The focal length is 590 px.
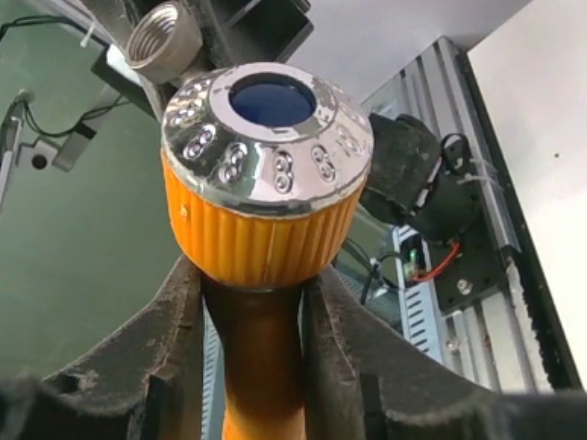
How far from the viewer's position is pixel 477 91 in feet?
2.347

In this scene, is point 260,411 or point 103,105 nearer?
point 260,411

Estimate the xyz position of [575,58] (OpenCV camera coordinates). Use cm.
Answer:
(28.2, -16.2, 59.7)

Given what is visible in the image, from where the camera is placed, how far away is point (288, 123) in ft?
0.335

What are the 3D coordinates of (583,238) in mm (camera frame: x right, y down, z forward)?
(238, 15, 498)

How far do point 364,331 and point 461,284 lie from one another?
1.604ft

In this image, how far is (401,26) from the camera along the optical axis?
31.64 inches

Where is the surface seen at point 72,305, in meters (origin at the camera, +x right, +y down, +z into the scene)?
(-0.633, 0.244, 1.670)

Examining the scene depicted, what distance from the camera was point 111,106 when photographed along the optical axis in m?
0.857

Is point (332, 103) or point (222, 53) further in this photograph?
point (222, 53)

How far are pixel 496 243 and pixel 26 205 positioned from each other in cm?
115.5

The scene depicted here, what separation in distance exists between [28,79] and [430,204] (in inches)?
31.54

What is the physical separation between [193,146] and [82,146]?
861 millimetres

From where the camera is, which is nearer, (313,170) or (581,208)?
(313,170)

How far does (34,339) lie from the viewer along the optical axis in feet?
5.831

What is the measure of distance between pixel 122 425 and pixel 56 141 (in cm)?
95.1

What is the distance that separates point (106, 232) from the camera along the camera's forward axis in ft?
4.760

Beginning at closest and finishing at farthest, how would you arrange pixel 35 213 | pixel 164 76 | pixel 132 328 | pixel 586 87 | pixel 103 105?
pixel 132 328, pixel 164 76, pixel 586 87, pixel 103 105, pixel 35 213

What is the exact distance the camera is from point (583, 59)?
23.18 inches

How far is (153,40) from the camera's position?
0.607ft

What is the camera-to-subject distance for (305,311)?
12.4 centimetres

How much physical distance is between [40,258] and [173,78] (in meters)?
1.474

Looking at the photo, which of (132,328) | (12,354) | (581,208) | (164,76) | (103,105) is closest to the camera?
(132,328)
